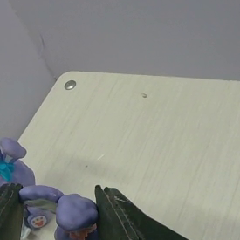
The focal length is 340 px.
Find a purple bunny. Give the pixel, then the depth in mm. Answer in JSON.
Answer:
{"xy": [76, 229], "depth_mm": 134}

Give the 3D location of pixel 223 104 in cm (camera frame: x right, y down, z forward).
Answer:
(7.3, -1.1, 26.3)

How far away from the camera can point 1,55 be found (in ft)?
2.236

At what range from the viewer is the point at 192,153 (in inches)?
9.56

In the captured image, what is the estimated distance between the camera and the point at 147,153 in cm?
25.4

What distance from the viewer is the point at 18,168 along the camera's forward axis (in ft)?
0.696

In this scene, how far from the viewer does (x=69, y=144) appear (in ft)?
0.919

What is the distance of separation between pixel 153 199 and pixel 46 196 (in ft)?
0.340

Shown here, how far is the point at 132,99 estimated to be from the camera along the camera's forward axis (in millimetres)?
293

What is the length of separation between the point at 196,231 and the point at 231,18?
377 millimetres

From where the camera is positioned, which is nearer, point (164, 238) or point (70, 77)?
point (164, 238)

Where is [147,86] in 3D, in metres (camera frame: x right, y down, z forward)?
(0.022, -0.028, 0.298)

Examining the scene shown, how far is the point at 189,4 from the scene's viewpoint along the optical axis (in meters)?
0.515

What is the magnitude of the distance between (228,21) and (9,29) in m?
0.415

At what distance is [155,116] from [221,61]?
34.1 cm

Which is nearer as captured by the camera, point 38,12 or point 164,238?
point 164,238

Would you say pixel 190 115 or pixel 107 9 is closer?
pixel 190 115

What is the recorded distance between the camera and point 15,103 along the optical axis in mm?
741
